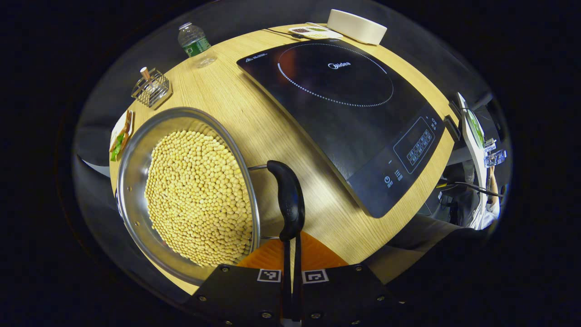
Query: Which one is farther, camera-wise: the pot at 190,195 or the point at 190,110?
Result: the pot at 190,195
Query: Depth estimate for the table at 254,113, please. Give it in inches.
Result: 7.9 in
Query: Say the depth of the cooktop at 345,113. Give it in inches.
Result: 5.9 in
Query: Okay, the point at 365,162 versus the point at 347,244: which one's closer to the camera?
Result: the point at 365,162
